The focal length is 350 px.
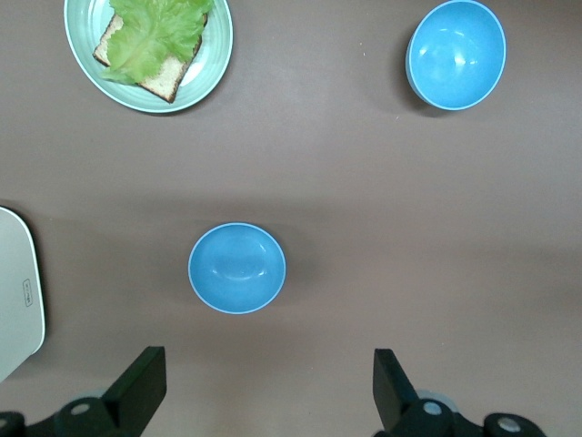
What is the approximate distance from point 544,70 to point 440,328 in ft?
1.424

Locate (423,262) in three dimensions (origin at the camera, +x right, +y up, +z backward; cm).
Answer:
(21.1, -6.5, -57.3)

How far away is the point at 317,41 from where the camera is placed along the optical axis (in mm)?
478

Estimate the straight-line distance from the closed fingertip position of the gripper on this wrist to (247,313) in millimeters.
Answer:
410

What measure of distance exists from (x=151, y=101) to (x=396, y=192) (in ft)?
1.218

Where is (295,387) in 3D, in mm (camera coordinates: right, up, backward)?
(2, -283, -602)

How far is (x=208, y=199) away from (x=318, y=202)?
0.532ft

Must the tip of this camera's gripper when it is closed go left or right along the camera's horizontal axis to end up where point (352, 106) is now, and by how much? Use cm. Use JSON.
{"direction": "right", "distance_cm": 9.4}

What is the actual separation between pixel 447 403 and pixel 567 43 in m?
0.621

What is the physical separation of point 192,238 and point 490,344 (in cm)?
54.8

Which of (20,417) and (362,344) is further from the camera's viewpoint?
(362,344)

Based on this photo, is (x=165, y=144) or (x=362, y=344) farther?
(x=362, y=344)

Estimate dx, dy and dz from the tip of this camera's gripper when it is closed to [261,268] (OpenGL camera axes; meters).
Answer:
(-0.039, -0.007, -0.368)

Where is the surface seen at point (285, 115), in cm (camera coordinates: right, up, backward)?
(-1.1, 15.1, -49.7)

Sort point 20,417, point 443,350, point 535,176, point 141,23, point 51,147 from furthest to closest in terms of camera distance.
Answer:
point 443,350, point 535,176, point 51,147, point 141,23, point 20,417

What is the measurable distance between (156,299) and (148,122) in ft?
0.862

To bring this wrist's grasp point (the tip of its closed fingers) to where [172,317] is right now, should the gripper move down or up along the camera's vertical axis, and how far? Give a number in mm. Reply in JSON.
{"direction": "down", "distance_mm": 86}

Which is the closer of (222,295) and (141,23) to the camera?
(141,23)

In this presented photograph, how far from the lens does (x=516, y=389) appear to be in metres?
0.655

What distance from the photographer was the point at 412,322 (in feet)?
1.958

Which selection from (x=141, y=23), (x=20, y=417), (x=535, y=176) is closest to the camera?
(x=20, y=417)

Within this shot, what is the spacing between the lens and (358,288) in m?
0.571

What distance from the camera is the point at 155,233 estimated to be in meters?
0.516

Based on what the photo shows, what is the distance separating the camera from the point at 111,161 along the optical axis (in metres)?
0.486

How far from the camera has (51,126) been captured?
1.532 ft

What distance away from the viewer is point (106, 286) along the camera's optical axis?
0.526 meters

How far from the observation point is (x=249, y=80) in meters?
0.481
